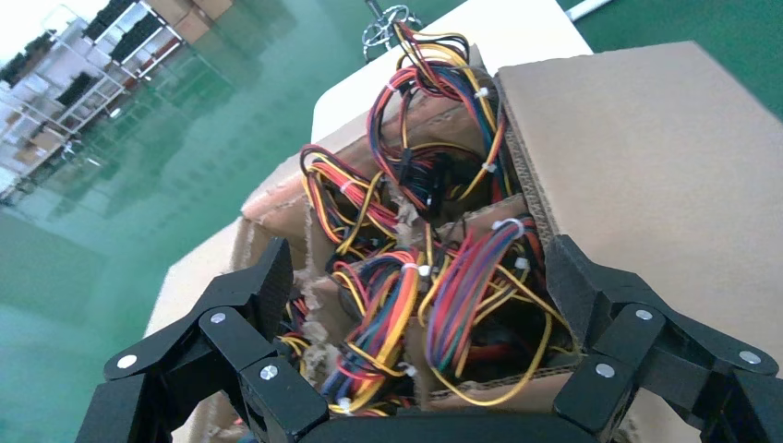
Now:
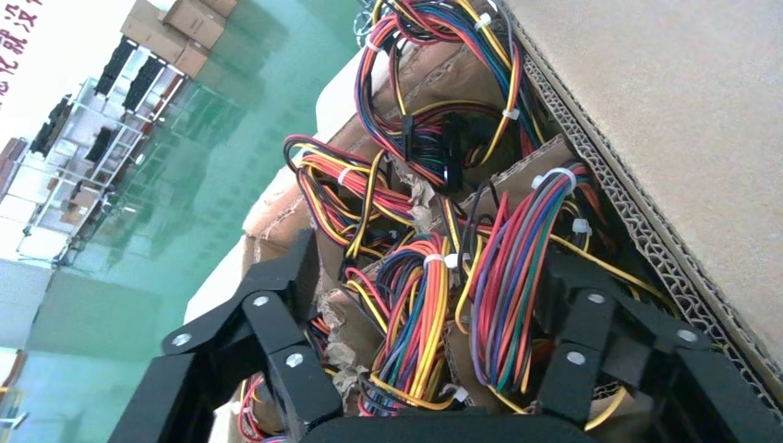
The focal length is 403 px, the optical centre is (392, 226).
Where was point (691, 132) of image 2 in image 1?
[603, 213]
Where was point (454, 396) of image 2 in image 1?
[406, 371]
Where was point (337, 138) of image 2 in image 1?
[344, 152]
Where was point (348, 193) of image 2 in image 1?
[346, 201]
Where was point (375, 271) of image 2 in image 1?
[357, 269]
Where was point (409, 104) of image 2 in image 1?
[410, 138]
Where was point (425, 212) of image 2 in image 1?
[407, 230]
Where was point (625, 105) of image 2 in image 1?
[567, 184]
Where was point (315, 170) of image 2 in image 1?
[322, 176]
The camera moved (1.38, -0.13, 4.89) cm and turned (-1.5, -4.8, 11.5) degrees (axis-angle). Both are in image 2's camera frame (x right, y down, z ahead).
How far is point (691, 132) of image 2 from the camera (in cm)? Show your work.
In image 1: (603, 213)
Lens distortion: small
Corrected for the turn = (603, 213) rotated by (1.5, 4.8, -11.5) degrees = (640, 154)
Shift in x = 640 - 691 = -51 px
Pixels from centre = 640 - 392 = 248 px
Depth = (focal length × move right - pixels from centre × move ahead) / shift = (403 × 1.38 - 248 × 4.89) / (-51) = (556.14 - 1212.72) / (-51) = -656.58 / (-51) = 12.9 cm
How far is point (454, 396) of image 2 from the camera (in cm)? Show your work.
In image 1: (406, 371)
Lens distortion: small
Corrected for the turn = (406, 371) rotated by (1.5, 4.8, -11.5) degrees = (467, 351)
Shift in y = 351 - 396 = -45 px
Pixels from centre = 351 - 226 = 125 px
Depth = (focal length × move down - pixels from centre × move ahead) / shift = (403 × (-0.13) - 125 × 4.89) / (-45) = (-52.39 - 611.25) / (-45) = -663.64 / (-45) = 14.7 cm
